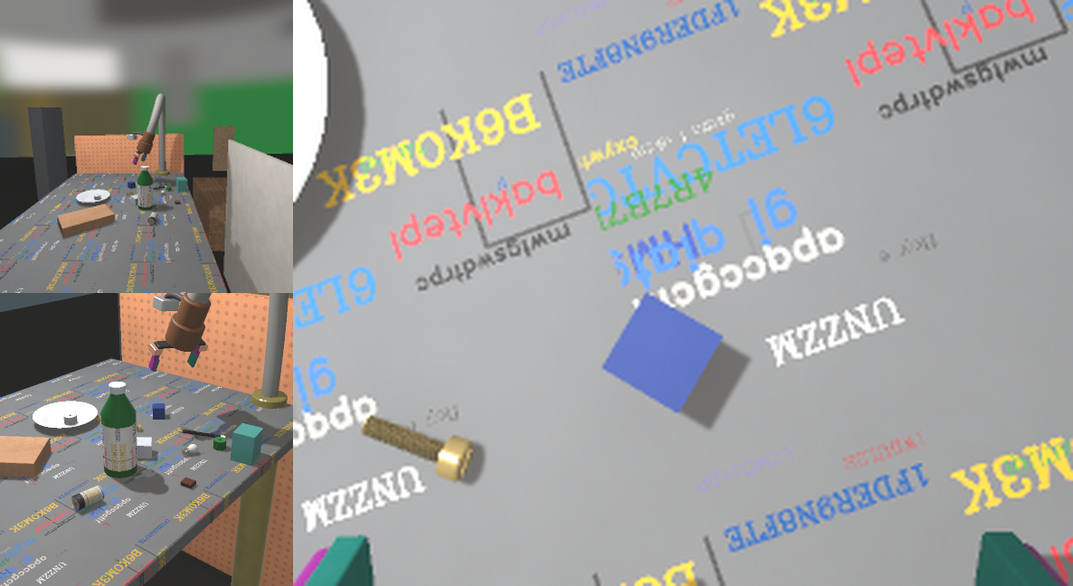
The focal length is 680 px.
Question: Tell me how far into the scene the spot at pixel (872, 487) sits, measured from the camera.
Answer: 24.5cm

Question: What depth does the camera see the bolt seen at (425, 447) at?
Answer: 23.8cm

Question: Now determine: the cube seen at (662, 351) or the spot at pixel (596, 103), which is farther from the camera?
Answer: the spot at pixel (596, 103)

Question: Guess how far the spot at pixel (934, 536) is from the lens.
Answer: 24.3cm

